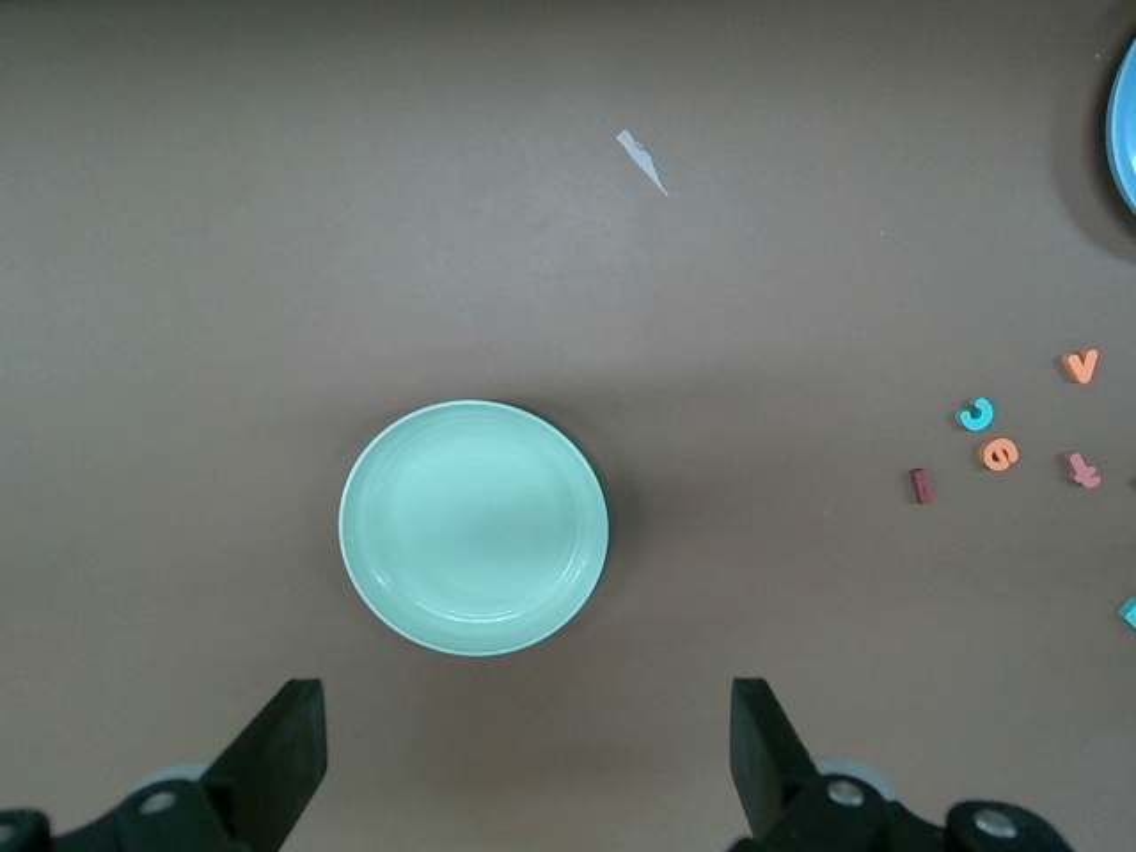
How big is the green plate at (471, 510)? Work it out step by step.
True size ~ 19.7 cm
Edge pixels: (339, 528), (607, 528)
Size in pixels = 607 - 339 = 268 px
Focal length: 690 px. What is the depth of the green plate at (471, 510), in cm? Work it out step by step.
Distance = focal length * true size / size in pixels = 690 * 19.7 / 268 = 50.7 cm
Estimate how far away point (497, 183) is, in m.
0.484
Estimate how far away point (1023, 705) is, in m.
0.572
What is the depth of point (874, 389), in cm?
51.9
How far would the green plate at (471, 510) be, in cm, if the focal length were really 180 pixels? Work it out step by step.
Distance = focal length * true size / size in pixels = 180 * 19.7 / 268 = 13.2 cm
